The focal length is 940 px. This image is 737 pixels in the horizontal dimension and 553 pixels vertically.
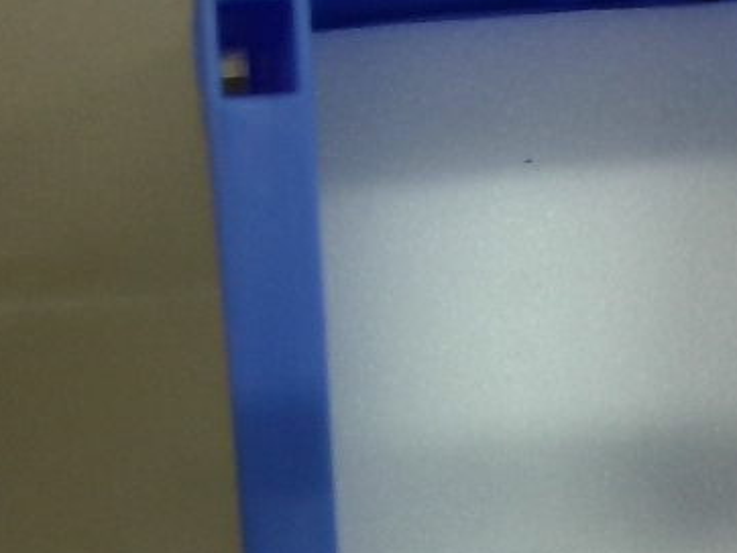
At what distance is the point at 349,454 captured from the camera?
0.833 feet

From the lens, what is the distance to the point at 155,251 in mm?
242

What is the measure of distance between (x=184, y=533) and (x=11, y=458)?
52 millimetres

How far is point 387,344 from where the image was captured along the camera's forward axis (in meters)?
0.250

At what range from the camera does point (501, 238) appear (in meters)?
0.250

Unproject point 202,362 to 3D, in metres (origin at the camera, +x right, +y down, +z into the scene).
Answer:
(-0.044, 0.023, 0.249)

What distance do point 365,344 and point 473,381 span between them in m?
0.031

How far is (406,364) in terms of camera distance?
25.2cm

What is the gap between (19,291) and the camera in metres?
0.238

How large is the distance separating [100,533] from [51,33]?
13.3cm

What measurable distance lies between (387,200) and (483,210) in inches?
0.99

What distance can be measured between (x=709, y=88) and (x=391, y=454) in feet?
0.411

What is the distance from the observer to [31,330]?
0.788 ft

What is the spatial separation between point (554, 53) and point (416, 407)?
0.098 m

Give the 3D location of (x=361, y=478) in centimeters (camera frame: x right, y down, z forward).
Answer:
(-0.2, 5.5, 25.6)

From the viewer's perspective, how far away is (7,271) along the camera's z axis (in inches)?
9.33

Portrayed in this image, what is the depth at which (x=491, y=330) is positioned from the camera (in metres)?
0.253

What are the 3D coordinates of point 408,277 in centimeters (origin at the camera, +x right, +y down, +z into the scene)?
(1.0, 0.0, 24.8)
